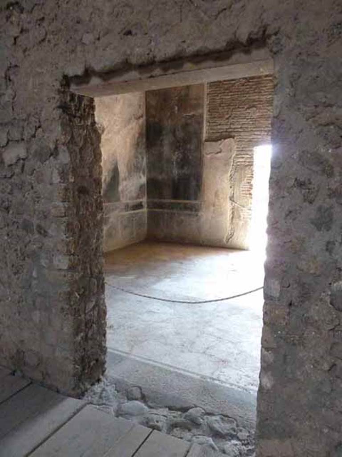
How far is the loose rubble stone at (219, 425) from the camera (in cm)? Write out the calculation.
Opposite edges: (207, 426), (236, 426)
Physical span ≈ 15.7 cm
Span in the image = 236 - 207 = 29 px
Focal length ≈ 330 px
Distance from the camera = focal length · physical span / span in the image = 330 · 15.7 / 29 = 178.7 cm
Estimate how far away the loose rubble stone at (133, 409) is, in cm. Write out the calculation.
Opposite edges: (118, 409), (149, 409)
Physical span ≈ 17.8 cm
Span in the image = 149 - 118 = 31 px
Distance from the camera = focal length · physical span / span in the image = 330 · 17.8 / 31 = 189.5 cm
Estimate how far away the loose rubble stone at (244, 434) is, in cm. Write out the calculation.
Opposite edges: (236, 434), (250, 434)
Physical span ≈ 7.1 cm
Span in the image = 250 - 236 = 14 px
Distance from the camera = focal length · physical span / span in the image = 330 · 7.1 / 14 = 167.4 cm
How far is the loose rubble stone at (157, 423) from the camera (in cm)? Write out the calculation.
Opposite edges: (146, 423), (166, 423)
Physical span ≈ 11.3 cm
Span in the image = 166 - 146 = 20 px
Distance from the camera = focal length · physical span / span in the image = 330 · 11.3 / 20 = 186.5 cm
